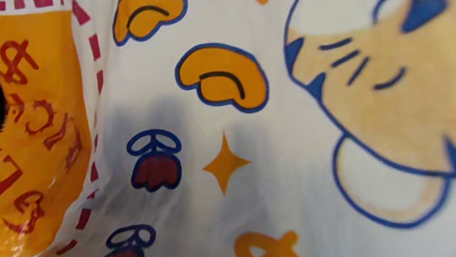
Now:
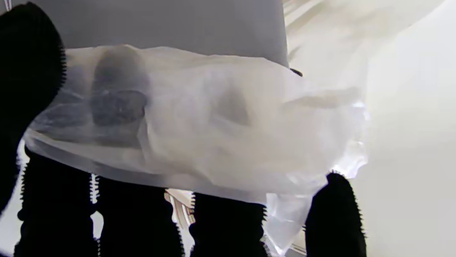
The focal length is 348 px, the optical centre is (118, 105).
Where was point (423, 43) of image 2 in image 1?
out of view
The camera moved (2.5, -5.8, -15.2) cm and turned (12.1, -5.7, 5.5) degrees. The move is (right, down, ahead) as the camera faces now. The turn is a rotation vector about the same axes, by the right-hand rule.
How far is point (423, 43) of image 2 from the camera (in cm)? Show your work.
In image 1: out of view, so can't triangulate
Depth by eye ≈ 41.2 cm
